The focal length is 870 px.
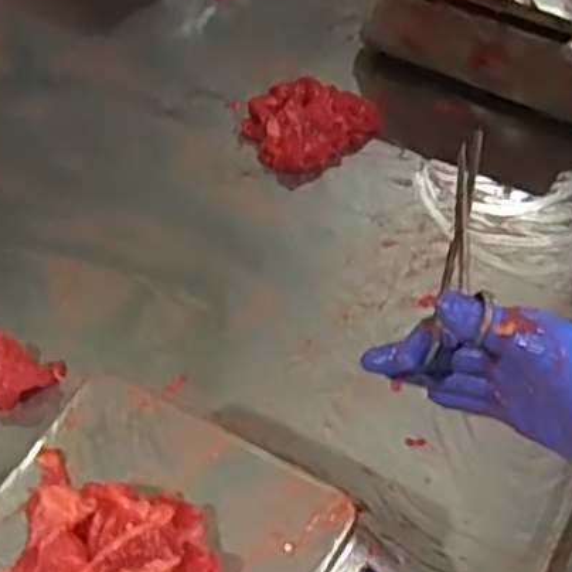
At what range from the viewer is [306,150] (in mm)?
787

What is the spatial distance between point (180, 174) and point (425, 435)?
0.338m

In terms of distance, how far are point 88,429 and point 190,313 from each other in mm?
208

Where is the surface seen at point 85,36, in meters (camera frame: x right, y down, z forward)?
(-0.208, -0.260, 0.929)

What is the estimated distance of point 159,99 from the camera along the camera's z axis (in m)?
0.868

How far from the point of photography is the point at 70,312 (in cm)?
72.3

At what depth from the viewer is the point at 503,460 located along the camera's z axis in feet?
2.017

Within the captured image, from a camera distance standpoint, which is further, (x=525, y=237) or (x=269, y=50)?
(x=269, y=50)

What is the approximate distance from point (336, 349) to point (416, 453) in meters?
0.106

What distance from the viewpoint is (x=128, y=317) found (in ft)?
2.347

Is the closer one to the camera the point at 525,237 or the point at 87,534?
the point at 87,534

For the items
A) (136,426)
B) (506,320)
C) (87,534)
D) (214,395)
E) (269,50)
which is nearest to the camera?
(506,320)

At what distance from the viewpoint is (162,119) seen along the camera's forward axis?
85.3 cm

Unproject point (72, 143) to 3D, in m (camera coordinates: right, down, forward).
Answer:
(-0.199, -0.133, 0.832)

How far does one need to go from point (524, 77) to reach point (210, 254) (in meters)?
0.332

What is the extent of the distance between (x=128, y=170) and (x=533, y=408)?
1.629 ft

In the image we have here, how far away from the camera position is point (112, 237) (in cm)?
76.6

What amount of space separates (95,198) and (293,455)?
30.7 centimetres

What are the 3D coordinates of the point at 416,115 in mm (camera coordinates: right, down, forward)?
(129, -167, 852)

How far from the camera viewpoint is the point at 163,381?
691 millimetres

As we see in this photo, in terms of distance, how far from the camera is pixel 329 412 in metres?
0.656

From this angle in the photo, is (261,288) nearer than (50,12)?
Yes

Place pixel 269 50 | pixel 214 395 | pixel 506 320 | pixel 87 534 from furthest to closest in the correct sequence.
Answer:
pixel 269 50, pixel 214 395, pixel 87 534, pixel 506 320
